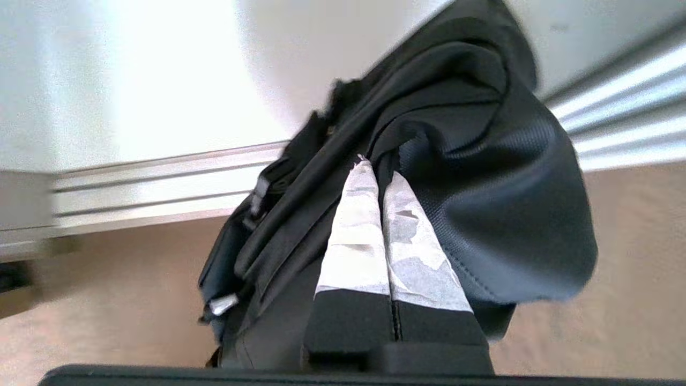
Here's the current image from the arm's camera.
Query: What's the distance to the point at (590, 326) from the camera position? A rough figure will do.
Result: 25 inches, roughly.
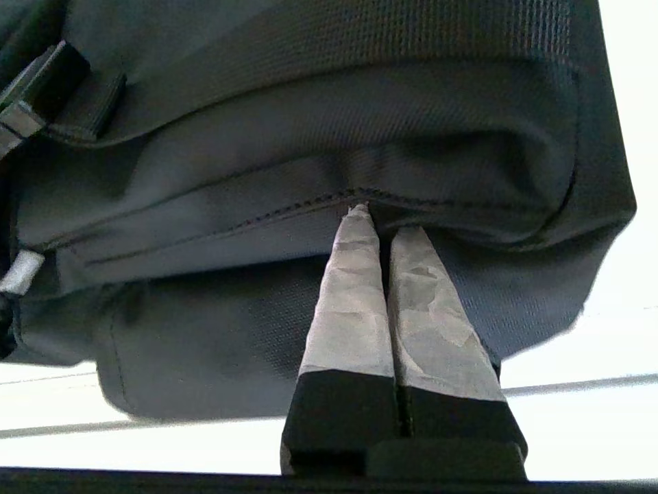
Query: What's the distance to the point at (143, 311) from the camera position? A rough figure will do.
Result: 8 inches, roughly.
